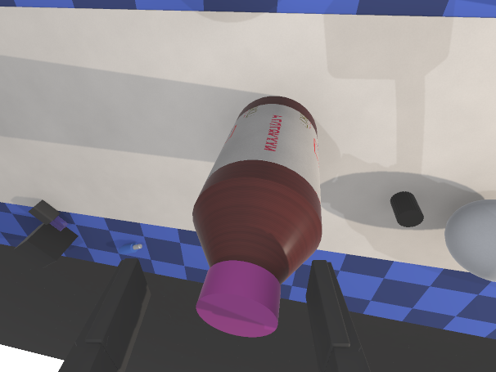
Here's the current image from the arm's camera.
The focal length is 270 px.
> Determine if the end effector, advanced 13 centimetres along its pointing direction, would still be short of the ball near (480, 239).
no
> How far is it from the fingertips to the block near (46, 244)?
Looks like 30.8 centimetres.
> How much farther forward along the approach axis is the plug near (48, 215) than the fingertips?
16.1 centimetres ahead.
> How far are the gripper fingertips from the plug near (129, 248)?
25.8 centimetres in a straight line.
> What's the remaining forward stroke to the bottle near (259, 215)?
Estimated 1.6 centimetres.
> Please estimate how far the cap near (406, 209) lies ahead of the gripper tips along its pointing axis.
It's 9.1 centimetres.
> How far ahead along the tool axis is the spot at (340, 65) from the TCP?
Approximately 11.6 centimetres.
